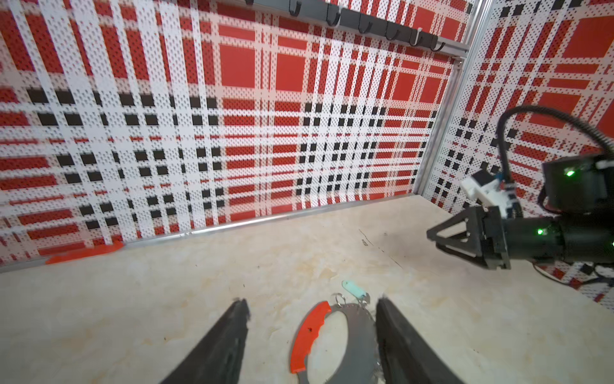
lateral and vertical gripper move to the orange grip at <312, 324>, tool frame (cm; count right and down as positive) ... (0.4, 25.3)
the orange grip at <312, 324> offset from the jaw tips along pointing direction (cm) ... 16.1
